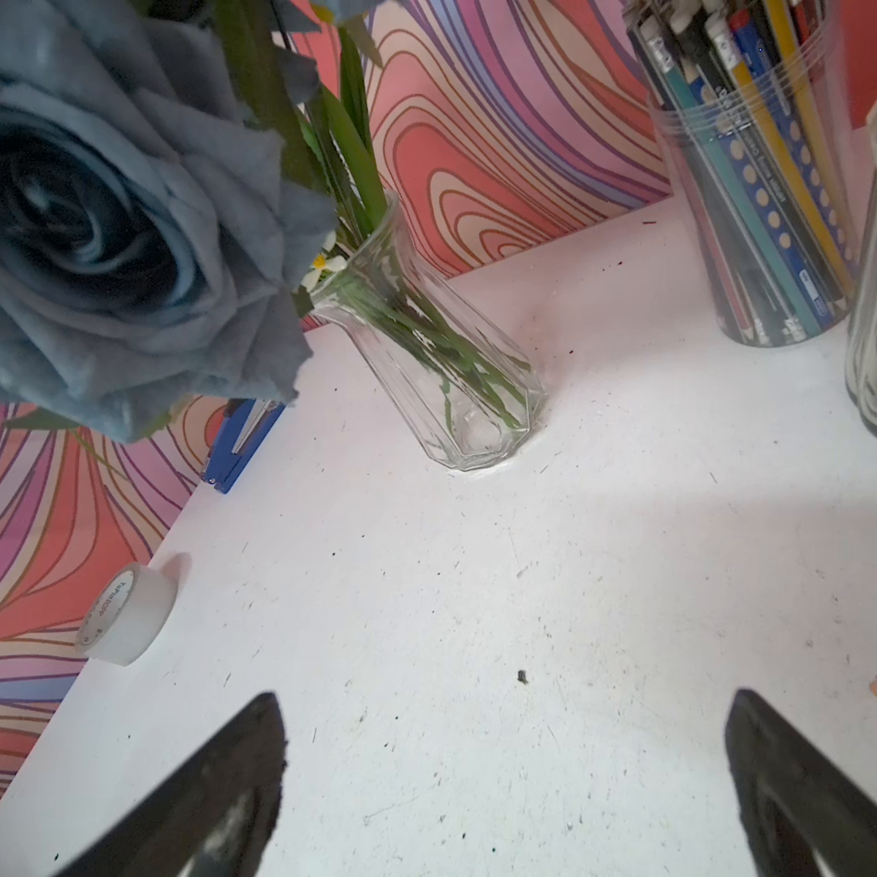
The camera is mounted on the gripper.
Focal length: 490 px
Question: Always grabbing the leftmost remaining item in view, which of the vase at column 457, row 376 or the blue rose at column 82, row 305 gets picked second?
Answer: the vase

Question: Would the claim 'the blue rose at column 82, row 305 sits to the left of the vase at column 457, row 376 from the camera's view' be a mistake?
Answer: no

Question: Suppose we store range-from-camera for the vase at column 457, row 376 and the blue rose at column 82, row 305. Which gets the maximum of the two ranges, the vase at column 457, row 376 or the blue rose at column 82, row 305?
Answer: the vase

